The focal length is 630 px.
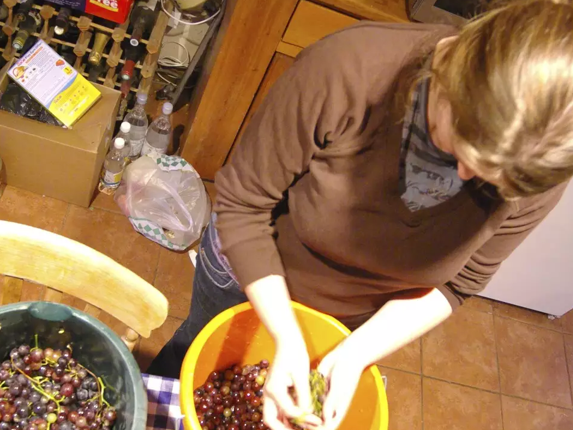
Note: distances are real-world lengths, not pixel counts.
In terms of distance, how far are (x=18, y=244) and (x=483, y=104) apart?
0.74 metres

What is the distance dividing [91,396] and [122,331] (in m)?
1.25

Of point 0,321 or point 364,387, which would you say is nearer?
point 0,321

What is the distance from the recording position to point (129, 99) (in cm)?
240

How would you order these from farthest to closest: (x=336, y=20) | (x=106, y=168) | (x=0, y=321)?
(x=106, y=168), (x=336, y=20), (x=0, y=321)

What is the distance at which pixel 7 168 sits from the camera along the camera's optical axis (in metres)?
2.14

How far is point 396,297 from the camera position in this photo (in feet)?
3.66

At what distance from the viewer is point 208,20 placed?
7.23 feet

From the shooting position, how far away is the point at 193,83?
8.41 ft

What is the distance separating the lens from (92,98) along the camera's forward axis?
6.93 feet

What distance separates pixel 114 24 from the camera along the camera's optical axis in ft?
7.13

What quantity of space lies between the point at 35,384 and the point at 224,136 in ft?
5.07

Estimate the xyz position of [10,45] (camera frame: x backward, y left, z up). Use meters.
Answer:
(-2.17, 0.94, 0.57)

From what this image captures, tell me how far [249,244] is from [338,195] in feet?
0.54

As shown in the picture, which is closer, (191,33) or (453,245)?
(453,245)

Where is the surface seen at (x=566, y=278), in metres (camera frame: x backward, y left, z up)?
(-2.32, -1.02, -0.24)

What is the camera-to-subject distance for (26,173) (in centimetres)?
215

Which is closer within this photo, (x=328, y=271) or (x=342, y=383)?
(x=342, y=383)

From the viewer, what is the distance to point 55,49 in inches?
88.1

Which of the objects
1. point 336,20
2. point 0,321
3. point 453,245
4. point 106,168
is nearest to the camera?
point 0,321

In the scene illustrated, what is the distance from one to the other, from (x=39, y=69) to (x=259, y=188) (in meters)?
1.44

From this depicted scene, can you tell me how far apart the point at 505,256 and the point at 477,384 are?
1423 millimetres

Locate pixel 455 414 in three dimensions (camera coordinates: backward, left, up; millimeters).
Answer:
(-2212, -597, -704)
